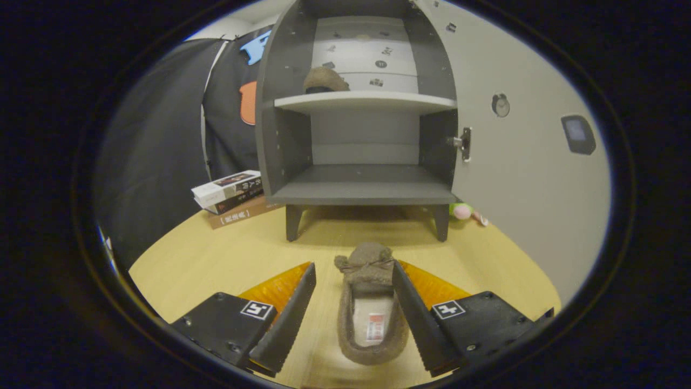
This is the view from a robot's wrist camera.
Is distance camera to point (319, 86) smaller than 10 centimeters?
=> nope
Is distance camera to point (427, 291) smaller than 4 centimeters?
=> nope
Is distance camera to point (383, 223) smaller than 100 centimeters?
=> yep
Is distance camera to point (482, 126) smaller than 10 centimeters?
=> nope
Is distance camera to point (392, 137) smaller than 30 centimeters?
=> nope
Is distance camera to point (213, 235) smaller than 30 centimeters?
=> nope
